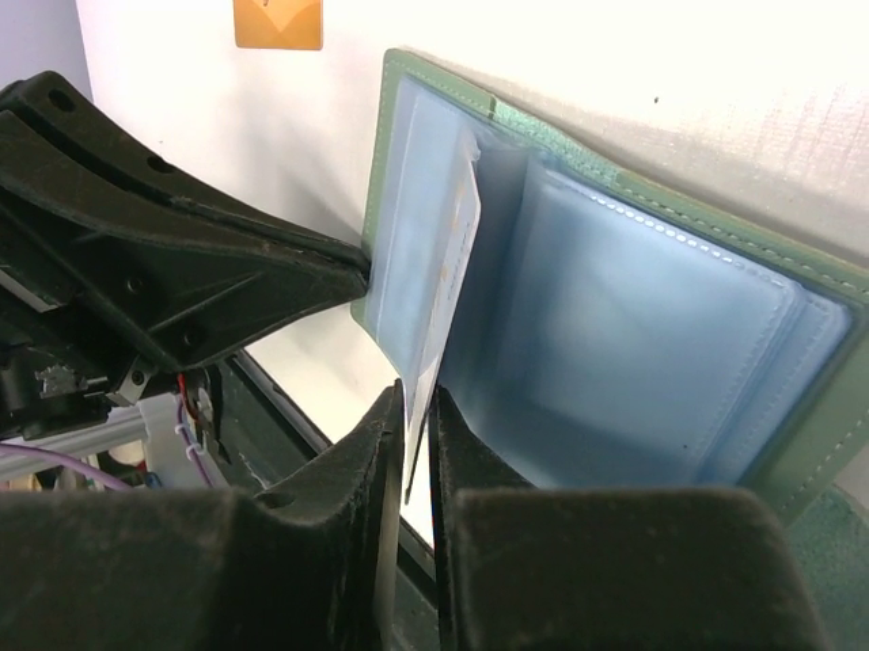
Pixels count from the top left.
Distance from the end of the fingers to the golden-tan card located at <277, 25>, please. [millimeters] 177 millimeters
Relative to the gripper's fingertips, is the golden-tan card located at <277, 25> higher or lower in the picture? higher
